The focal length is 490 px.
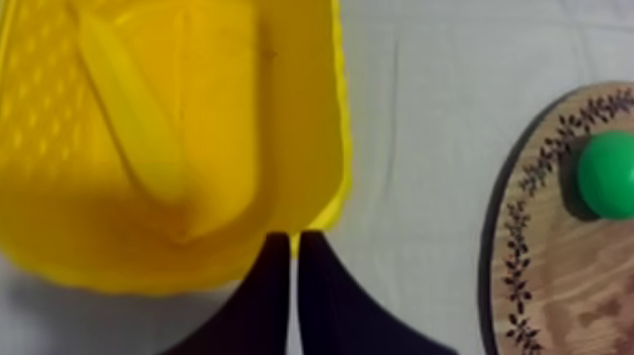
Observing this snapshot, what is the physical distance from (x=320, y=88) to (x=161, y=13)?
0.159 m

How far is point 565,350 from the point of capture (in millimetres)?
325

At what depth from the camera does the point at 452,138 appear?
1.151 feet

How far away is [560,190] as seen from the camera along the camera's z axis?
1.126 feet

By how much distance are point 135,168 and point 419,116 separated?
20.5 centimetres

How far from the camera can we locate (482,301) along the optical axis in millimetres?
332

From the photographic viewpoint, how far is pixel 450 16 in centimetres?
36.9

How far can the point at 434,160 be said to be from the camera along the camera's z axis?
34.7cm

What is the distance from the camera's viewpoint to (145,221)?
0.305 meters

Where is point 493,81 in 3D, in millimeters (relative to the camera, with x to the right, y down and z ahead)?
(141, -75, 362)

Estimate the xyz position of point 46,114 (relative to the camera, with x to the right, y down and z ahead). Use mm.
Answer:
(-167, -38, 265)

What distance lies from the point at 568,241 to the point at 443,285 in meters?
0.111

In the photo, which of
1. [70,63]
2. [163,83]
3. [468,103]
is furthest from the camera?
[468,103]

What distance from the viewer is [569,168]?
0.346 metres

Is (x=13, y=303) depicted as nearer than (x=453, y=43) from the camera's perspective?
Yes

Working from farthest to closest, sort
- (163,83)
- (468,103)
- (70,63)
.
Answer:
(468,103) > (163,83) > (70,63)

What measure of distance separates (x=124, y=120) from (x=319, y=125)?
0.475 feet

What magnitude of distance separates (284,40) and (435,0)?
145mm

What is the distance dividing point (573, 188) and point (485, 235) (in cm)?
8.6

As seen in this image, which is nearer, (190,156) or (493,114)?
(190,156)

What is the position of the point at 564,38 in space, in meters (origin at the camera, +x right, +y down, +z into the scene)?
(0.222, -0.121, 0.377)

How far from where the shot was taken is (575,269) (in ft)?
1.116

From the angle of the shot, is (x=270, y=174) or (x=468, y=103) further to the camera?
(x=468, y=103)
